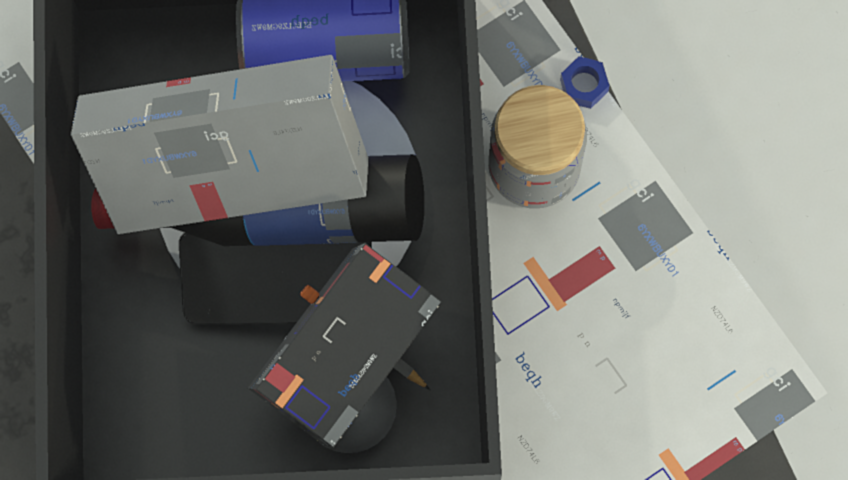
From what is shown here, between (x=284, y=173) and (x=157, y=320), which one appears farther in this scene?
(x=157, y=320)

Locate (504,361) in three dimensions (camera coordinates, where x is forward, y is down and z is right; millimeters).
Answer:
(1750, 88, 58)

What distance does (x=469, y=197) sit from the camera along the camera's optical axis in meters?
1.73

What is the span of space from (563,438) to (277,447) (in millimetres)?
205

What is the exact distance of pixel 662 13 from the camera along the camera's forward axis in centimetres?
254.0

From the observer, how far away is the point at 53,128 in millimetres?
1657

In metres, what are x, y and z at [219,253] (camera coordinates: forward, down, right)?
(1.726, 0.010, -0.146)

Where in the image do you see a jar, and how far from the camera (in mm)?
(537, 146), 1691 mm

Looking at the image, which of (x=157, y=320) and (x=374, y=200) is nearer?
(x=374, y=200)

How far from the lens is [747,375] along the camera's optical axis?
68.79 inches

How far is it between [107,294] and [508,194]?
0.987 feet

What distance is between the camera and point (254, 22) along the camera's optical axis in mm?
1728

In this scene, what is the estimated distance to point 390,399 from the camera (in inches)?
66.56

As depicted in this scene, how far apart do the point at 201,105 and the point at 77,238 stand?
0.22 metres

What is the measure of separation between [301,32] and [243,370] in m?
0.25

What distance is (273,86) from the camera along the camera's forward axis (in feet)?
5.18

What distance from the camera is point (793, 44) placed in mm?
2531
